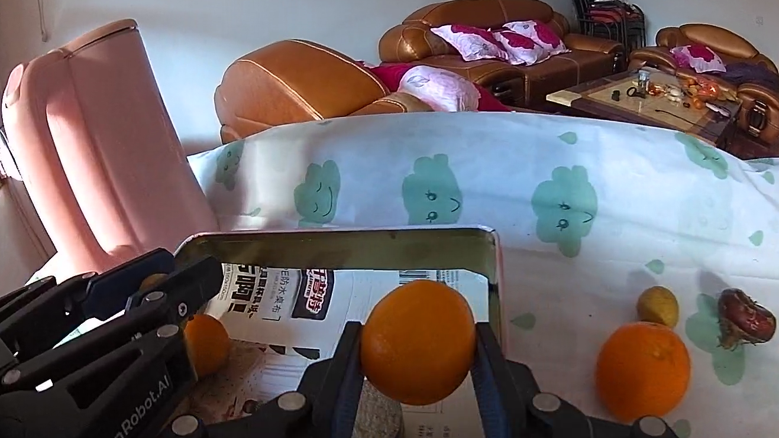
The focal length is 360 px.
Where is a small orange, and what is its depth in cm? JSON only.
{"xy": [419, 334], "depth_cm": 10.3}
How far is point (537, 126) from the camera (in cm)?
24.5
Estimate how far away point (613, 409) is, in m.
0.130
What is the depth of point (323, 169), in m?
0.286
